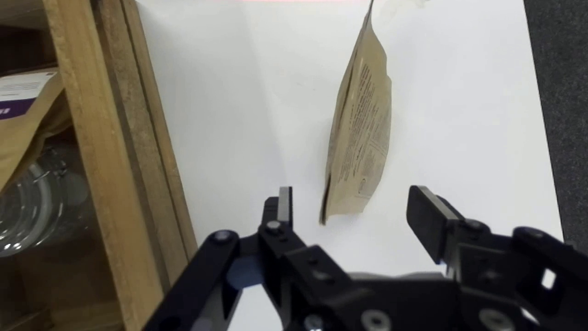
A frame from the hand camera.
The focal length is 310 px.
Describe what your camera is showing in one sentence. A black gripper is open around a brown printed packet standing on a white surface, with a wooden-edged compartment holding another packet and a clear round object on the left.
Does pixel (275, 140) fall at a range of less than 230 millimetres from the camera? No
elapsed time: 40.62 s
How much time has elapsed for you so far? 40.62 seconds
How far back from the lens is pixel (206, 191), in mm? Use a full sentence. From where the picture was taken, pixel (206, 191) is about 363 millimetres away.
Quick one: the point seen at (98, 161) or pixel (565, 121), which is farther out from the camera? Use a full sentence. For pixel (565, 121) versus the point seen at (98, 161), the deeper object is pixel (565, 121).
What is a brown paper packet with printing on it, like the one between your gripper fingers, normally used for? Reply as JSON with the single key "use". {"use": "holding and storing a product, such as food or other dry goods"}
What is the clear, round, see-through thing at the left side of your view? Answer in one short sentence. It looks like a clear glass or plastic container, such as a jar.
